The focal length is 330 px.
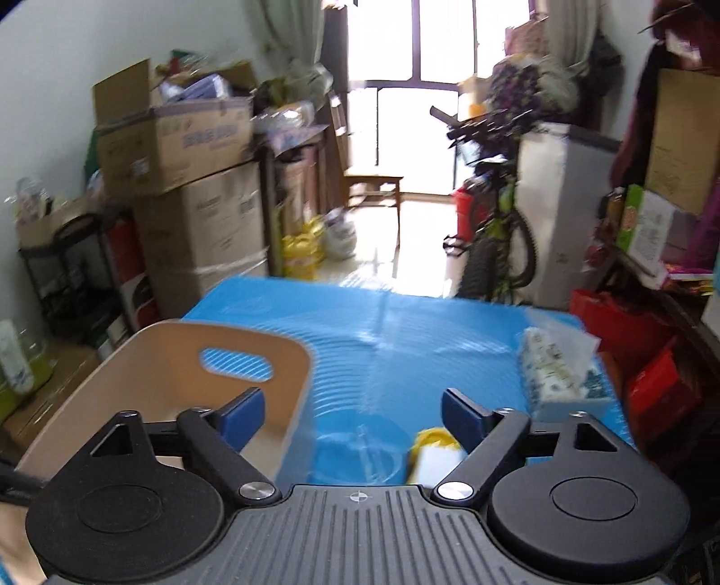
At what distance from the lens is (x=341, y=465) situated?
0.307 metres

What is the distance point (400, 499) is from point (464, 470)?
1.8cm

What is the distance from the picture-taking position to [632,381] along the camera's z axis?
27.90 inches

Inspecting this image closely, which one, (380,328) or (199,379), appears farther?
(380,328)

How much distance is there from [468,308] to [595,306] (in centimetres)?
62.2

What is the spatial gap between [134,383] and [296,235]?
1.424 m

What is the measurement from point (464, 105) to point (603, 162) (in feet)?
5.801

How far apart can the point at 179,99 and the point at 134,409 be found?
0.931 metres

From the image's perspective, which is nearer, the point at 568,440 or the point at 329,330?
the point at 568,440

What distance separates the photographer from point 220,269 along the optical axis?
1.006 m

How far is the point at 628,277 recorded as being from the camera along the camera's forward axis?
91.2cm

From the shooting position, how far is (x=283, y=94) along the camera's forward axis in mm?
1496

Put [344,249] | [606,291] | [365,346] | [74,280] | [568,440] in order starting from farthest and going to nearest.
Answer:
1. [344,249]
2. [606,291]
3. [74,280]
4. [365,346]
5. [568,440]

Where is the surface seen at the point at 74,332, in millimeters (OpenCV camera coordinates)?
(-928, 52, 806)

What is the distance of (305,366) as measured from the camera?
277mm

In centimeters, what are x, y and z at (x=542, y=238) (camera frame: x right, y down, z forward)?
(83.8, -35.9, 135.2)

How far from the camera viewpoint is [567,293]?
1291 mm

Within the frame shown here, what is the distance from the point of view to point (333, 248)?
177.1cm

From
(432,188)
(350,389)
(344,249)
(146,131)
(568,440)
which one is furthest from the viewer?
(432,188)

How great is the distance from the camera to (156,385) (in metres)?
0.316

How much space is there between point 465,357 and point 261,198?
3.447 ft

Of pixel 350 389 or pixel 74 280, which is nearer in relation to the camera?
pixel 350 389

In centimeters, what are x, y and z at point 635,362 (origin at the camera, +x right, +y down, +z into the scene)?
(82.2, 13.6, 74.4)
